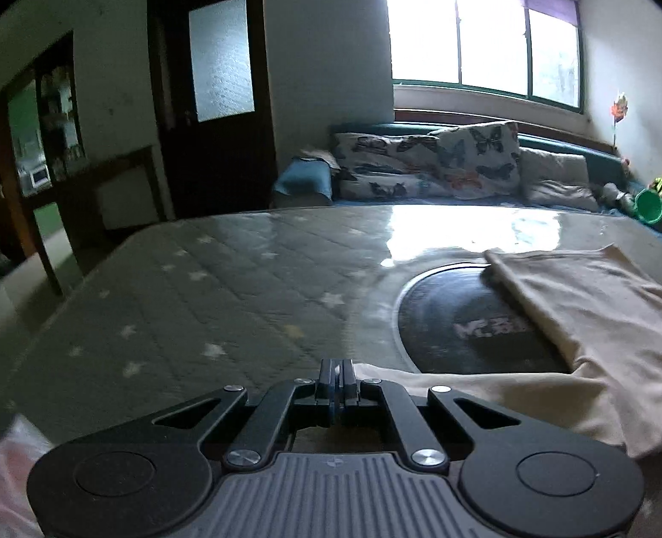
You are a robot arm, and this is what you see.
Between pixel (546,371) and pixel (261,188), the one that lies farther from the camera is pixel (261,188).
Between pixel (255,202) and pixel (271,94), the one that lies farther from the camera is pixel (255,202).
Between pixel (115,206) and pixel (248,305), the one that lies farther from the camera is pixel (115,206).
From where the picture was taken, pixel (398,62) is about 2.25m away.
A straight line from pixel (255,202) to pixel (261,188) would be 0.12m long.
